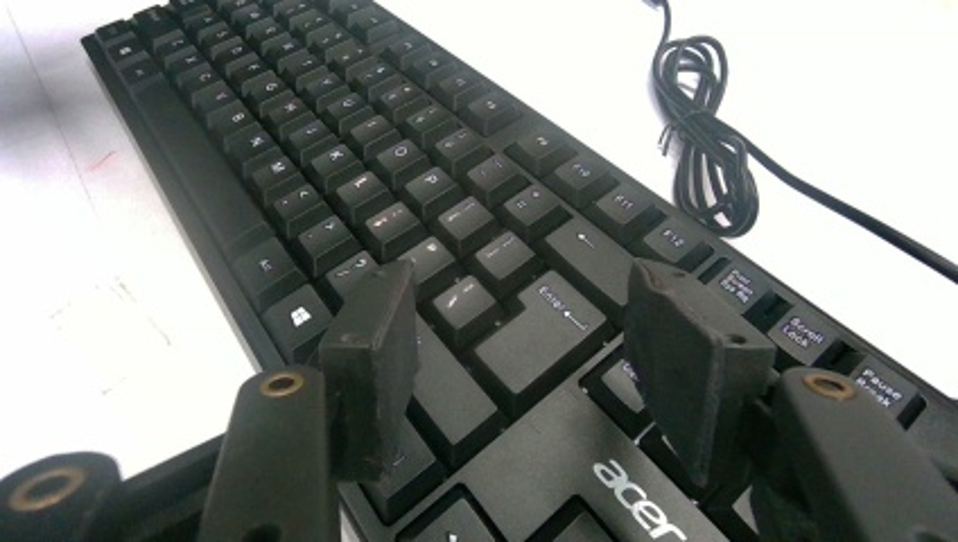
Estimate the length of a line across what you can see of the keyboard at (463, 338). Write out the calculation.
True size ≈ 12.9 cm
Endpoints: (344, 509), (593, 154)
Size in the image = √((593 − 344)² + (509 − 154)²) = 434 px
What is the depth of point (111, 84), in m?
0.222
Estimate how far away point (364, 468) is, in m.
0.076
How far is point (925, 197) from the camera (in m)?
0.181
